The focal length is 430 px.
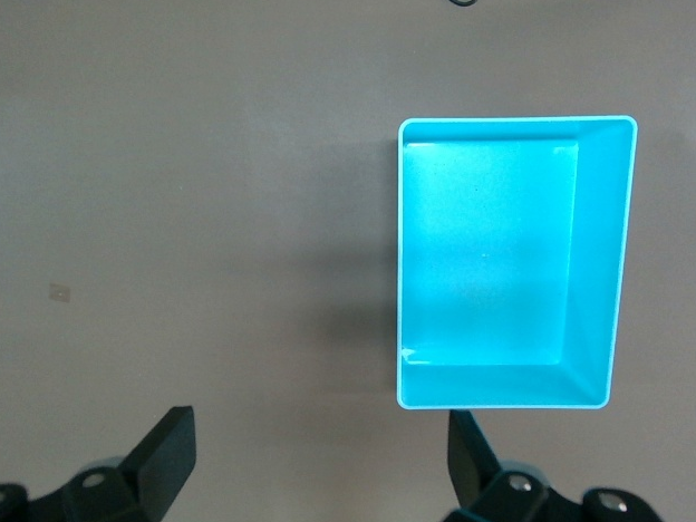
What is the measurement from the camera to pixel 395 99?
531 millimetres

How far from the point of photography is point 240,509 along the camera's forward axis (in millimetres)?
631

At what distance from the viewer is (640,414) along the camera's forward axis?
58.0 cm

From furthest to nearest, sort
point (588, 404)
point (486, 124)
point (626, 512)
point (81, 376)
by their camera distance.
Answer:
point (81, 376) → point (588, 404) → point (486, 124) → point (626, 512)

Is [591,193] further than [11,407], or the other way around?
[11,407]

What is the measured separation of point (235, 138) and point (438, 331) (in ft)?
1.19

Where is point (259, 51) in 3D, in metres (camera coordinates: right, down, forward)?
(-0.108, -0.256, 0.529)

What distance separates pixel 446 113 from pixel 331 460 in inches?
19.50

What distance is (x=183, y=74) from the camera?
0.54 m

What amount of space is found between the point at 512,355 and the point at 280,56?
48.7 cm

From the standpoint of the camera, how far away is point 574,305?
0.54m

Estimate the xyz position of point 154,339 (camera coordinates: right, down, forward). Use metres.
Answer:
(-0.266, 0.108, 0.595)

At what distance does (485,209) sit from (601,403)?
262mm

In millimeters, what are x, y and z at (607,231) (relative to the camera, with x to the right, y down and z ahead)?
(289, -33, 473)

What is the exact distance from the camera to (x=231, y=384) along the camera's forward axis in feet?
1.97

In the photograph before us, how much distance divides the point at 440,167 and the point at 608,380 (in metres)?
0.31

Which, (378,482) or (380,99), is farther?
(378,482)

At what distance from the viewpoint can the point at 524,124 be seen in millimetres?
454

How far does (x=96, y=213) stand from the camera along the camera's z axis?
22.44 inches

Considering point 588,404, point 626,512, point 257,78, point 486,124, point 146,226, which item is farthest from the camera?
point 146,226

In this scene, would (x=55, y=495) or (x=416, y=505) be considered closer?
(x=55, y=495)

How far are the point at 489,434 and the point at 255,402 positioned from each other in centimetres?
32.9

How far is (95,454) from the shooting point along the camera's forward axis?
627 mm
